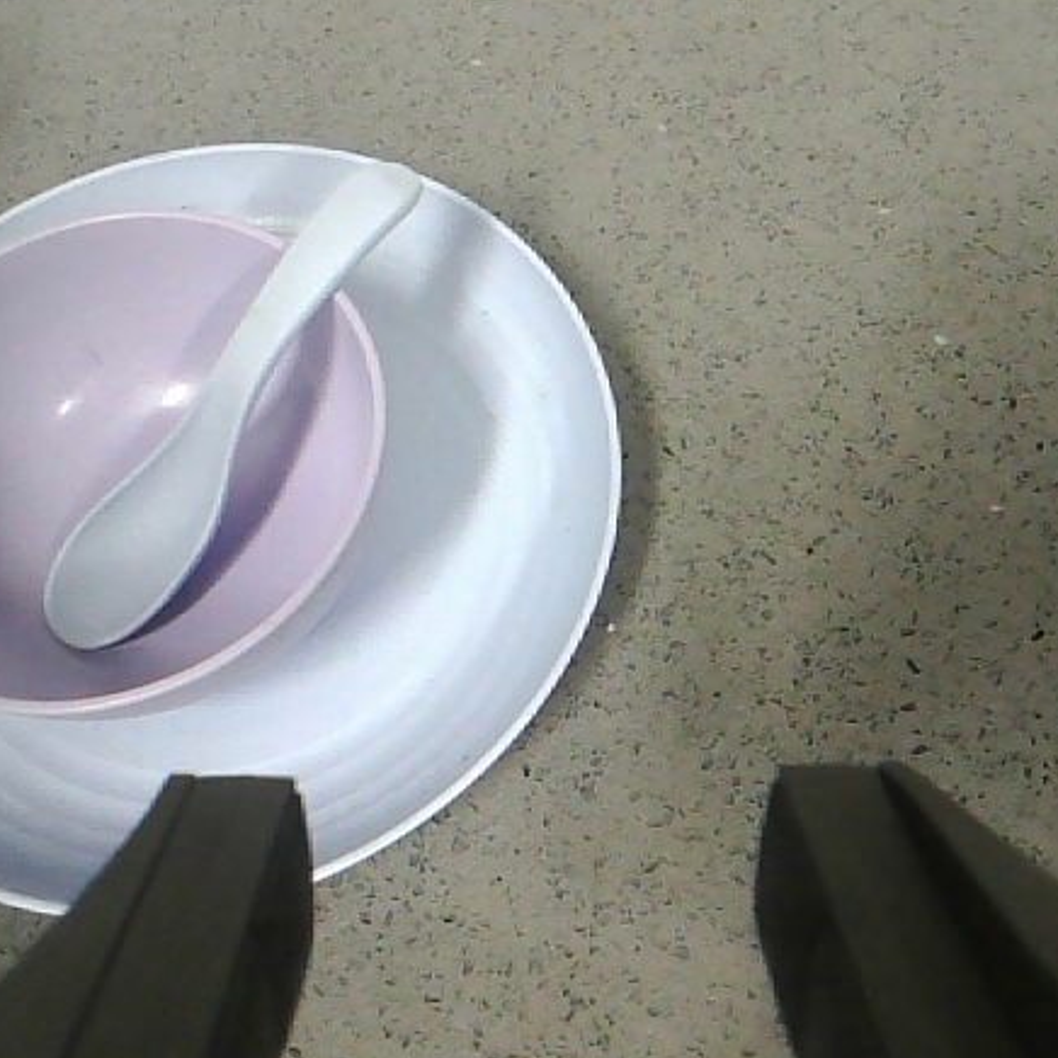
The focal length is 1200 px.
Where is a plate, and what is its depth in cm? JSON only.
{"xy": [447, 636], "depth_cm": 31.7}
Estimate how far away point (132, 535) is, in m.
0.32
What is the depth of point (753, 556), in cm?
32.9
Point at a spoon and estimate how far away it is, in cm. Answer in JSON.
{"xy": [139, 539], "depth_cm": 31.9}
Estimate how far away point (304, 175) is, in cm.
36.7
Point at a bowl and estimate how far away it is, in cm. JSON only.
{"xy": [32, 379], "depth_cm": 33.3}
